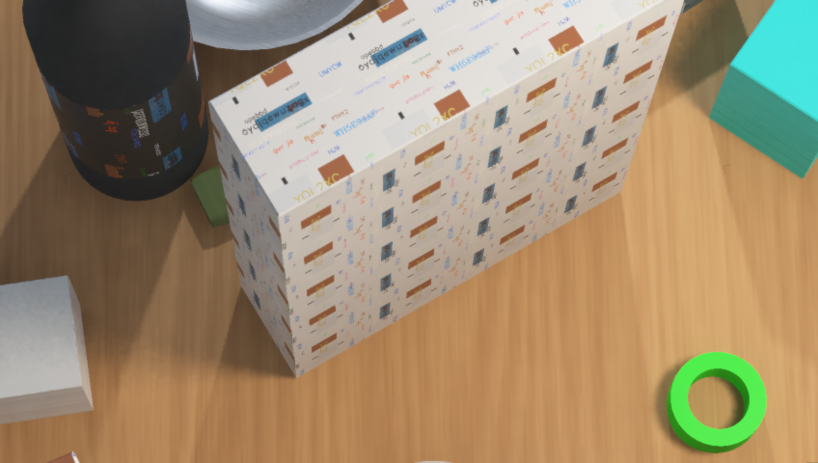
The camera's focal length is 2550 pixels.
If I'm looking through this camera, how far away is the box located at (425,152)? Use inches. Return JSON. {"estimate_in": 42.7}
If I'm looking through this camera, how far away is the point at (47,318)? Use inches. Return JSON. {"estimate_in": 50.4}
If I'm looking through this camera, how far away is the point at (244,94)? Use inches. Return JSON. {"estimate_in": 41.8}
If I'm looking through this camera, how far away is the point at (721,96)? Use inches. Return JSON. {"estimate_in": 52.8}
